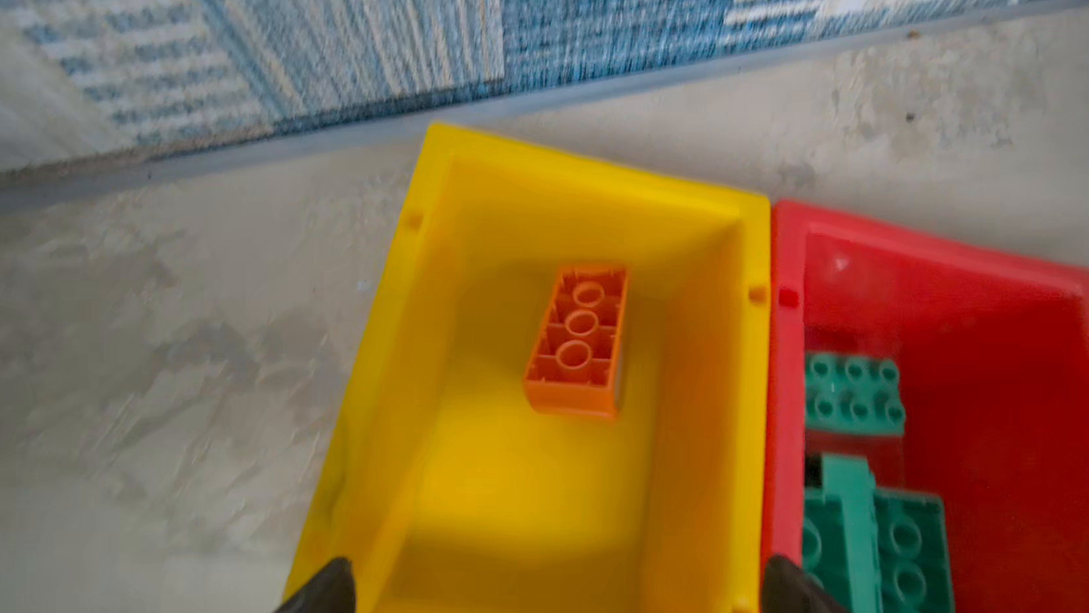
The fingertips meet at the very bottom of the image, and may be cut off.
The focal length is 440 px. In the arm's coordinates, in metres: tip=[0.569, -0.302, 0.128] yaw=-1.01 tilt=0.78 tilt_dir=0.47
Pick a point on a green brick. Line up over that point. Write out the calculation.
Green brick: pixel (853, 404)
Spot straight below the gripper: (532, 527)
Offset right in the image ≈ 0.137 m
Offset up in the image ≈ 0.045 m
Image right, in the arm's axes = (cos(yaw), sin(yaw)) = (cos(-1.01), sin(-1.01)) = (0.532, -0.847)
Image up, in the arm's axes = (-sin(yaw), cos(yaw)) = (0.847, 0.532)
Move = offset right × image right + offset up × image up = 0.137 × (0.532, -0.847) + 0.045 × (0.847, 0.532) = (0.111, -0.092) m
Target = tip + move = (0.569, -0.302) + (0.111, -0.092) = (0.680, -0.394) m
Length of the move = √(0.111² + (-0.092)²) = 0.144 m
Lined up before moving (within 0.02 m)? 0.144 ≥ 0.02, so no
